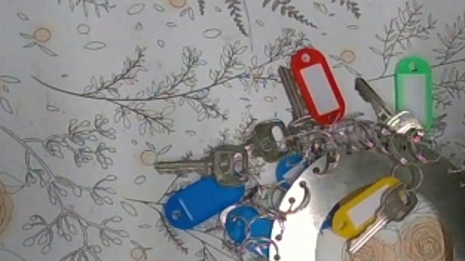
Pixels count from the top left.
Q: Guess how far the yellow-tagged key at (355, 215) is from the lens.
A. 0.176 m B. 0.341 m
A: B
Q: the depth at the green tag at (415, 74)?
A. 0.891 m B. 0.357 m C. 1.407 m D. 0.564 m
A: B
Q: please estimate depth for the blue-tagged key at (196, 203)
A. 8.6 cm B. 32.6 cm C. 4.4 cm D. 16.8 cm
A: B
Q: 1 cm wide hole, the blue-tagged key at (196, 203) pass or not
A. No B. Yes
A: A
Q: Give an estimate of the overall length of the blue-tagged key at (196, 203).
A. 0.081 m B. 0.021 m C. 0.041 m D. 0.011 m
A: C
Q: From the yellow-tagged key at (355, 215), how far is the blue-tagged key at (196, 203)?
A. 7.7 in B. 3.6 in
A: B
